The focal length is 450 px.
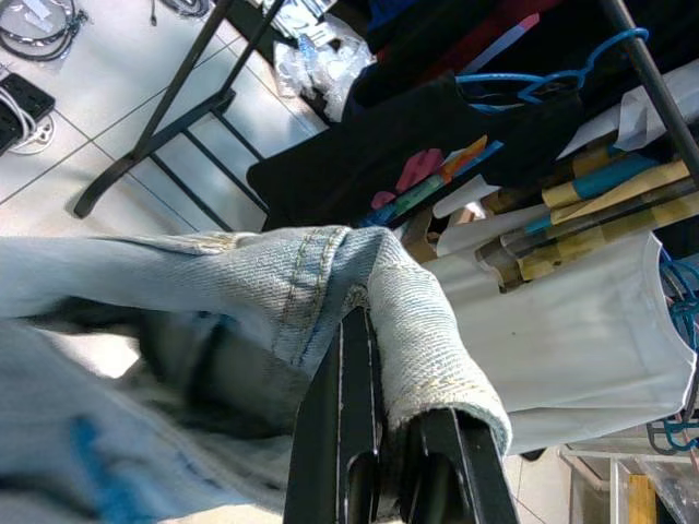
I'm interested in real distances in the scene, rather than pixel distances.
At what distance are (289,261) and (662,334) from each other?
71.7cm

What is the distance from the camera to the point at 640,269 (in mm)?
645

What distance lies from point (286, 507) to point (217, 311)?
0.228ft

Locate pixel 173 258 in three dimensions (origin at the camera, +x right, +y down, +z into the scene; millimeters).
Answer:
(-49, -1, 120)

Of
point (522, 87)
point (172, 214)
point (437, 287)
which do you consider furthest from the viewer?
point (172, 214)

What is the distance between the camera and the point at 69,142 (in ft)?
2.916

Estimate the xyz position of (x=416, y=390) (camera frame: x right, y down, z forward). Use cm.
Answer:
(1.0, 2.0, 6.8)

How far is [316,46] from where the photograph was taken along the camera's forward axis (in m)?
1.381

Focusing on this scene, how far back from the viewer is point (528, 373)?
31.27 inches

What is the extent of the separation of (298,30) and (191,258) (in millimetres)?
1442

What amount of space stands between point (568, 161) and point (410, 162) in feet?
0.824

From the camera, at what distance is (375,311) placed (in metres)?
0.094

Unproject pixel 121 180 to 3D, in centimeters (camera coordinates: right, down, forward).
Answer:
(-49.1, -17.0, 93.6)

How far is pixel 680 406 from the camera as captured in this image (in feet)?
2.127

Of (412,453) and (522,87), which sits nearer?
(412,453)

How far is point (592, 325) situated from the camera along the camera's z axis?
28.05 inches

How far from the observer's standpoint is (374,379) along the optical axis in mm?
73

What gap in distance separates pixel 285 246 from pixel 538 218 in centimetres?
67.4

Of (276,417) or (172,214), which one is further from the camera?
(172,214)

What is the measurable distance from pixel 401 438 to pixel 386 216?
659 millimetres

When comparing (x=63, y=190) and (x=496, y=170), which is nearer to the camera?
(x=496, y=170)

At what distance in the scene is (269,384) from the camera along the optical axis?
133 millimetres

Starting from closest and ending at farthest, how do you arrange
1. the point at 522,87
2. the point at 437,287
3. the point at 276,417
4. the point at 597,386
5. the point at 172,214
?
the point at 437,287
the point at 276,417
the point at 522,87
the point at 597,386
the point at 172,214
